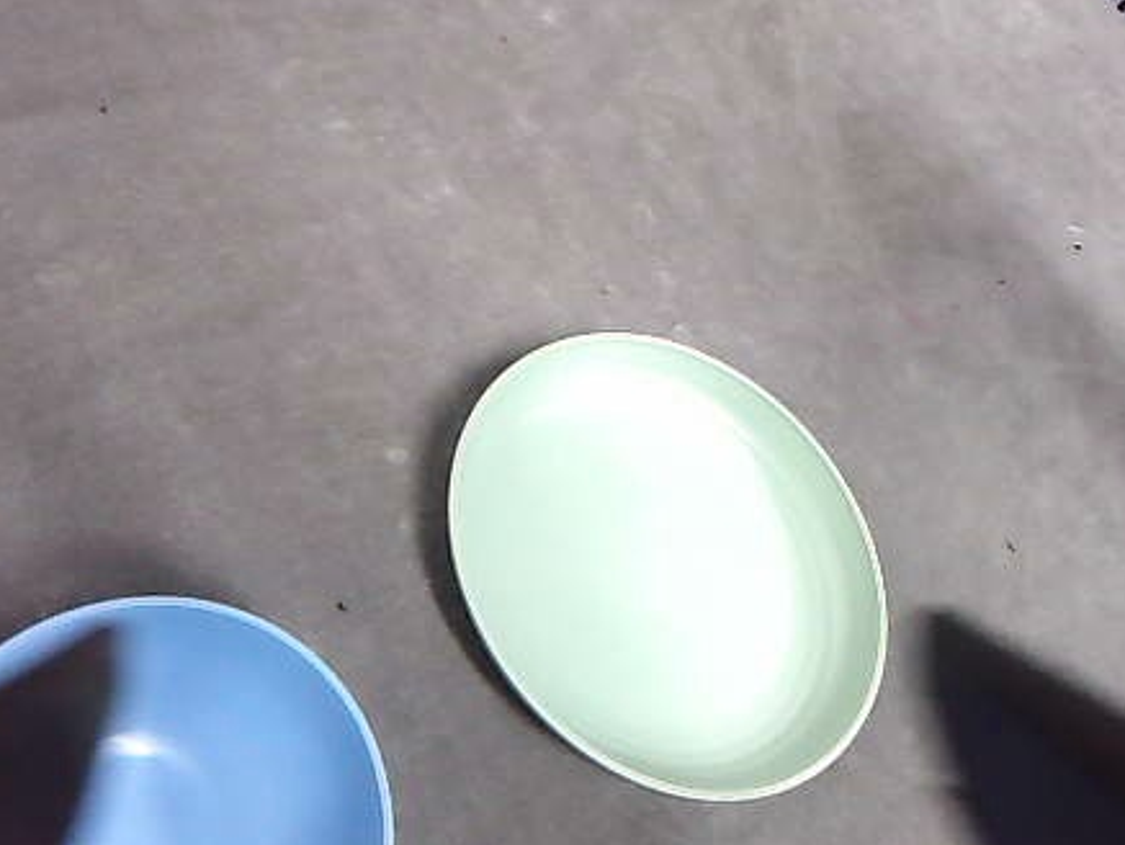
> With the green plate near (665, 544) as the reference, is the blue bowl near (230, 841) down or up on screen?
down
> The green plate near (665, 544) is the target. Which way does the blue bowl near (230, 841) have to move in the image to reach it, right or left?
right
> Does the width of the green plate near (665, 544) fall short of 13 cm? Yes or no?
No
